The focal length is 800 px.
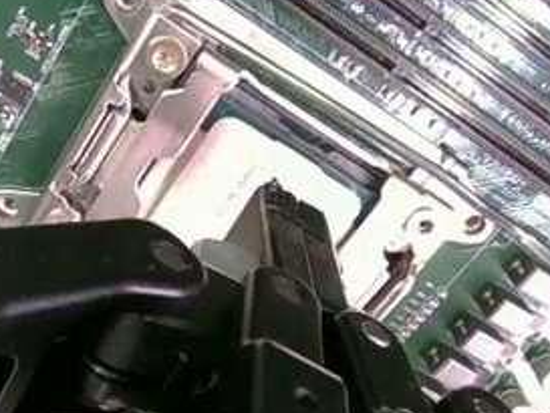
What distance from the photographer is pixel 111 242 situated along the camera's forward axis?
0.11 meters

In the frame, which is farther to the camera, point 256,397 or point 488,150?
point 488,150

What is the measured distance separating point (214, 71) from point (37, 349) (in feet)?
0.28

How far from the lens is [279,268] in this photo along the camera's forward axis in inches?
5.05

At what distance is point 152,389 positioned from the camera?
0.357 ft

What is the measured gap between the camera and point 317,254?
0.14m

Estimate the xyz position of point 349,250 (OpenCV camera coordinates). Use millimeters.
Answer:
(17, 11, 190)

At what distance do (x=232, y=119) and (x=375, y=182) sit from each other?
3.6 centimetres

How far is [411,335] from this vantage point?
205 mm

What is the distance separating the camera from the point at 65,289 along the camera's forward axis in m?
0.10

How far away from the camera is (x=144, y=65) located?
16.6cm

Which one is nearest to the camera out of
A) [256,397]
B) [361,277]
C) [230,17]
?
[256,397]

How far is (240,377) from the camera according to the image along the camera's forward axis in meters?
0.09

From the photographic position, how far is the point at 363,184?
18.1 cm

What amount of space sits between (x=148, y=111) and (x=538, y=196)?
0.09 m

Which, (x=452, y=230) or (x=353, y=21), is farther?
(x=452, y=230)

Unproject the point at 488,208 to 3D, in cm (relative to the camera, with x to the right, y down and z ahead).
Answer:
(4.9, 0.1, 19.1)

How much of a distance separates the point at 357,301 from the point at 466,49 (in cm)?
6.1

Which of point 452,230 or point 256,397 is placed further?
point 452,230

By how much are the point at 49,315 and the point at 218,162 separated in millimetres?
85

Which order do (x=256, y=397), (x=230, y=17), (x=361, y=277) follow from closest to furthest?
(x=256, y=397) < (x=230, y=17) < (x=361, y=277)

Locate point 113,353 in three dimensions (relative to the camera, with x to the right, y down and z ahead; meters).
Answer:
(-0.022, 0.020, 0.106)

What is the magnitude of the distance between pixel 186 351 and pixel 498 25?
10.1 cm
